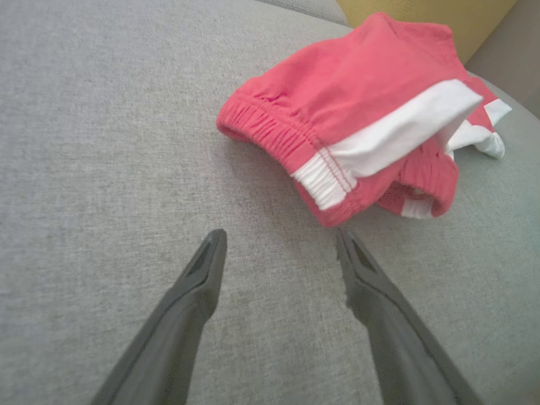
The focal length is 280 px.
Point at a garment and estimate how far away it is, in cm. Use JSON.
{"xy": [365, 98], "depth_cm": 11.3}
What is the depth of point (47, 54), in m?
0.149
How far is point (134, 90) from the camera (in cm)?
15.5
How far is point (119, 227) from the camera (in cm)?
11.3
